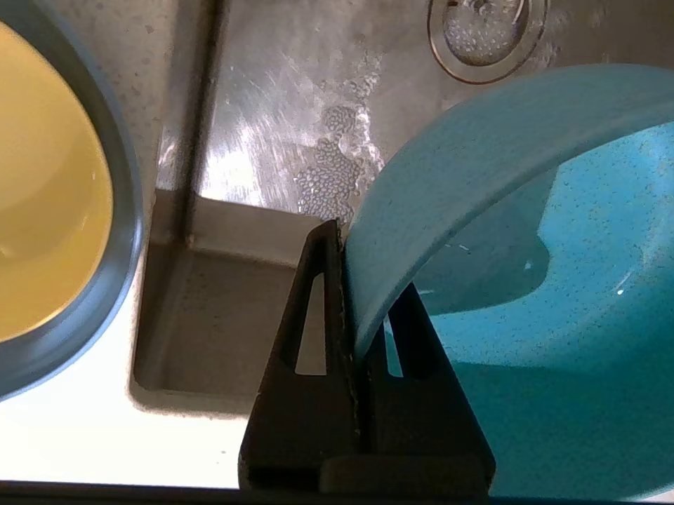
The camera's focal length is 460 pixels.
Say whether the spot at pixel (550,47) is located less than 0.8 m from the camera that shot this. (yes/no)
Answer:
yes
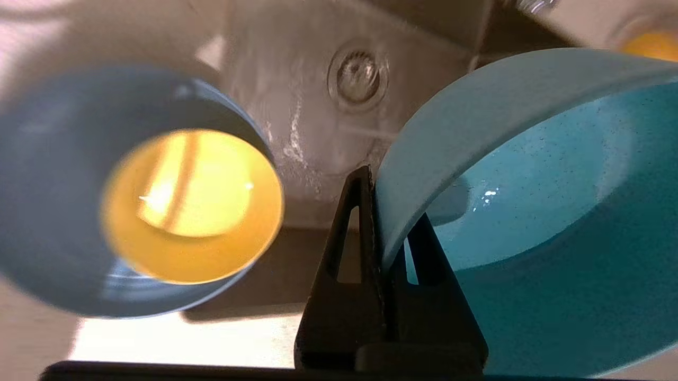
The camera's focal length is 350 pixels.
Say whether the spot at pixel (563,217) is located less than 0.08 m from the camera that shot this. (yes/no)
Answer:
no
